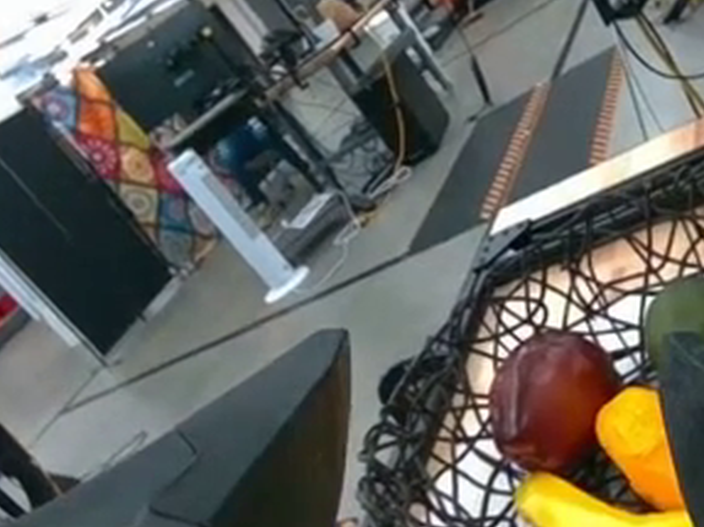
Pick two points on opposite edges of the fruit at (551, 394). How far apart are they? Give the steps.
True size ~ 8.6 cm
Edge pixels: (522, 468), (575, 336)
Apparent size = sqrt((575 - 522)**2 + (468 - 336)**2) = 142 px
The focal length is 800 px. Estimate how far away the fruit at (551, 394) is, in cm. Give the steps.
Depth = focal length * true size / apparent size = 800 * 8.6 / 142 = 48.5 cm
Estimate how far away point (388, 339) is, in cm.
295.6
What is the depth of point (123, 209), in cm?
524.9
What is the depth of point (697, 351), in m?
0.097
